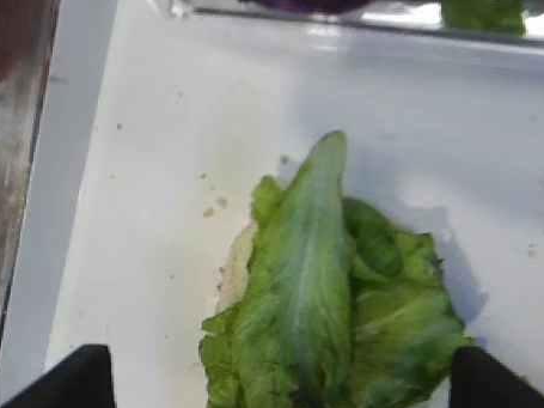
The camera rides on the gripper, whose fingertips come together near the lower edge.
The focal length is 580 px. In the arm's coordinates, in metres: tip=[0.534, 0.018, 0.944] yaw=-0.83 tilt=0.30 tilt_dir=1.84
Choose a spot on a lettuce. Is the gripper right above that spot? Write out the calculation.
Lettuce: at (328, 321)
Spot straight below the gripper: (345, 271)
Offset right in the picture: about -0.004 m
Offset up in the picture: about -0.016 m
Picture right, in the arm's axes = (cos(yaw), sin(yaw)) = (cos(-0.83), sin(-0.83)) = (0.675, -0.738)
Picture up, in the arm's axes = (-sin(yaw), cos(yaw)) = (0.738, 0.675)
Move = offset right * picture right + offset up * picture up = -0.004 * (0.675, -0.738) + (-0.016) * (0.738, 0.675) = (-0.015, -0.008) m
Goal = tip + move = (0.534, 0.018) + (-0.015, -0.008) = (0.519, 0.010) m
Length of the move = sqrt((-0.015)^2 + (-0.008)^2) = 0.017 m
Lined up (within 0.02 m)? 0.017 < 0.02, so yes
